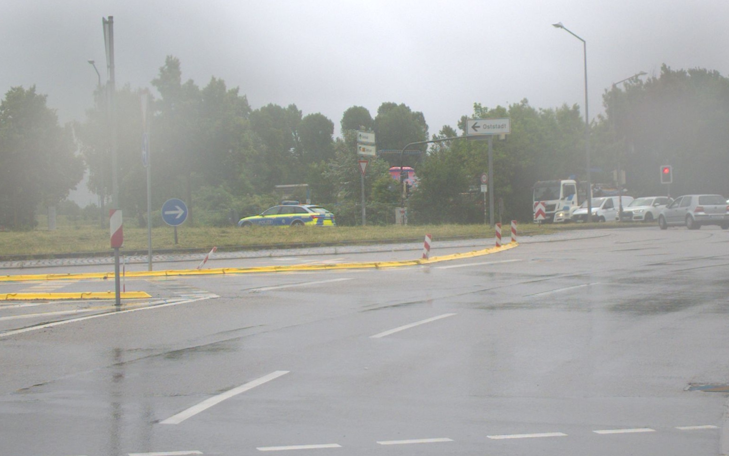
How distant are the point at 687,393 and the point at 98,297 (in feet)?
38.0

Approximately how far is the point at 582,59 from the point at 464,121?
3748 millimetres

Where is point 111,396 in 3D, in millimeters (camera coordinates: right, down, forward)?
(-3255, 2152, 20781)

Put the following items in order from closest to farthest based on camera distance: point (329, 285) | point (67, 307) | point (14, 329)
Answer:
point (14, 329) → point (67, 307) → point (329, 285)

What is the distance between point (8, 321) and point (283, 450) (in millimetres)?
9975

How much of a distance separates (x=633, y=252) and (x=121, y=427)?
49.8 feet

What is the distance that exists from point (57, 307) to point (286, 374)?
831cm

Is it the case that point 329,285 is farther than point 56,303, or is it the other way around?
point 329,285

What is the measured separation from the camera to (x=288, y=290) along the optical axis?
76.2 feet

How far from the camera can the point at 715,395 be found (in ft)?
40.2

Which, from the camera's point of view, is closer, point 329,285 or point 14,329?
point 14,329

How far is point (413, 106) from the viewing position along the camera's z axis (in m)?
45.6

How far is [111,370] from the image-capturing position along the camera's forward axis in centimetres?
2088

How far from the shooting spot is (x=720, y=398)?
1204cm

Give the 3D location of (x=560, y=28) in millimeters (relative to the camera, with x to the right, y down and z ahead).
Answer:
(5475, -5553, 45019)

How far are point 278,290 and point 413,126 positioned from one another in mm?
22721

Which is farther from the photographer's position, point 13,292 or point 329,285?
point 329,285

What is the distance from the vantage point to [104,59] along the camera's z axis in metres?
20.8

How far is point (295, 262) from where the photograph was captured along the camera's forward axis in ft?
103

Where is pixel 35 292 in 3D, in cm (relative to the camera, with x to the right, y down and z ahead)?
(-448, 87, 2203)

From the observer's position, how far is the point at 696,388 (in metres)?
12.6

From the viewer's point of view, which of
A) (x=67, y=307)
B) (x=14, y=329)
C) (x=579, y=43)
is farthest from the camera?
(x=579, y=43)

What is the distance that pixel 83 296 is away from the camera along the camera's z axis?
2185 cm
